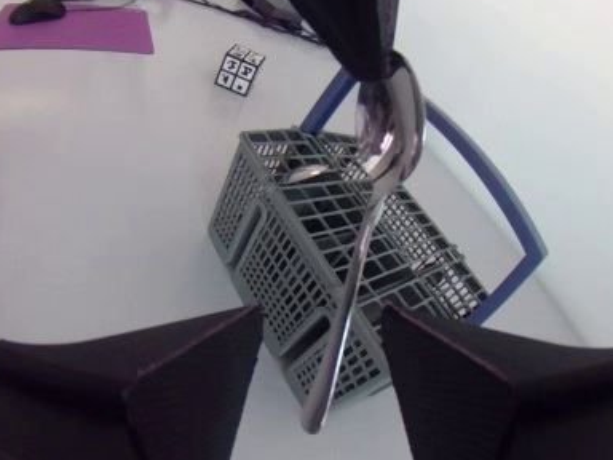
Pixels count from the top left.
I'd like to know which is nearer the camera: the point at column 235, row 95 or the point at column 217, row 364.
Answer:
The point at column 217, row 364, it seems.
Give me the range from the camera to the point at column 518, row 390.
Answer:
Close to 4.4 centimeters.
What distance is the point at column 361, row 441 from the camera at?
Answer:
It's roughly 27.3 centimeters from the lens.
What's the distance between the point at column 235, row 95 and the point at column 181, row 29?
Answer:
Best guess: 27.8 centimeters.
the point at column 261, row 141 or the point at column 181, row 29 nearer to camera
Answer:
The point at column 261, row 141 is closer.
